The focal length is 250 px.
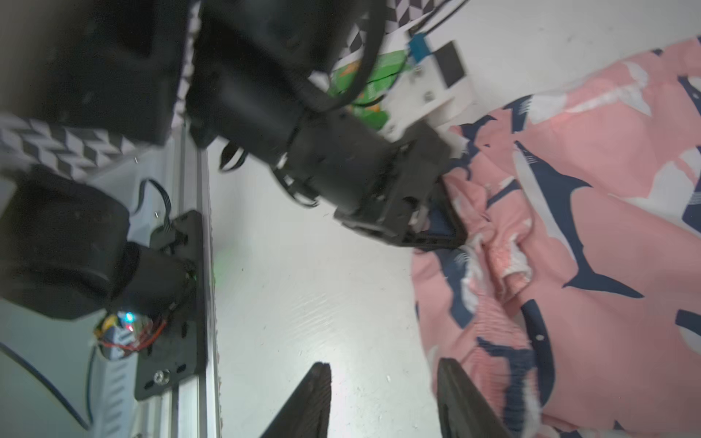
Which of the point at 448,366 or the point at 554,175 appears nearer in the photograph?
the point at 448,366

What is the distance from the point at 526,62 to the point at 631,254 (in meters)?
0.24

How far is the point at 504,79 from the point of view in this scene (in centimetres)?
29.2

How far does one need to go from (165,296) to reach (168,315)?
26 millimetres

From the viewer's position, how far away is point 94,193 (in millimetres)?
205

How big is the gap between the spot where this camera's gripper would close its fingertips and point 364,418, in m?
0.14

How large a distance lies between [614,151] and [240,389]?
1.291ft

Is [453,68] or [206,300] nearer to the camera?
[453,68]

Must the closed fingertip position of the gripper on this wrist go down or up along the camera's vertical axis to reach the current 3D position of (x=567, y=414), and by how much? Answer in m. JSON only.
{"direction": "down", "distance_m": 0.060}

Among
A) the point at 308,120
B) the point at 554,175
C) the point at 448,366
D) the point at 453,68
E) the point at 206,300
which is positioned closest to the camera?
the point at 448,366

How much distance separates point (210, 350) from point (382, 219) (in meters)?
0.25

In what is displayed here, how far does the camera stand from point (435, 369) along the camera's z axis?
0.522 feet

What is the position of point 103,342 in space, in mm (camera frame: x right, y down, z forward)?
(-298, 134, 292)

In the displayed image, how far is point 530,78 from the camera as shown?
283 millimetres

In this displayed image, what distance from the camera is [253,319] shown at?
264 millimetres

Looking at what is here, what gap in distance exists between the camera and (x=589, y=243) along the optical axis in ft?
0.60

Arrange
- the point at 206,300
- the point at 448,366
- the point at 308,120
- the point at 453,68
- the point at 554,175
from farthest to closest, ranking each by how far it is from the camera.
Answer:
the point at 206,300, the point at 554,175, the point at 453,68, the point at 308,120, the point at 448,366

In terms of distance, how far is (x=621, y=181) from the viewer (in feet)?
0.66

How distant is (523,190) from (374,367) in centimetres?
18.6

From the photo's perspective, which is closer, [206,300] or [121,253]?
[121,253]

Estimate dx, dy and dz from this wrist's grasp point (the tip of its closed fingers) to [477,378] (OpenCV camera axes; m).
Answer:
(0.062, 0.027, 0.038)

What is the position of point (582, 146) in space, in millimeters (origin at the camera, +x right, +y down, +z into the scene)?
(206, -64, 220)

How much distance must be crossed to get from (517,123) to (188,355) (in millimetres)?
407

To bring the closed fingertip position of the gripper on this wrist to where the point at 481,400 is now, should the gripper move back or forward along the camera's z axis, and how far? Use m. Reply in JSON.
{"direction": "back", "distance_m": 0.027}

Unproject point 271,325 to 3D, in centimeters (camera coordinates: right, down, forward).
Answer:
(-8.4, 10.0, 25.4)

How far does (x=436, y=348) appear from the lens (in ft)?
0.53

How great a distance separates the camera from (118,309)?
24.8cm
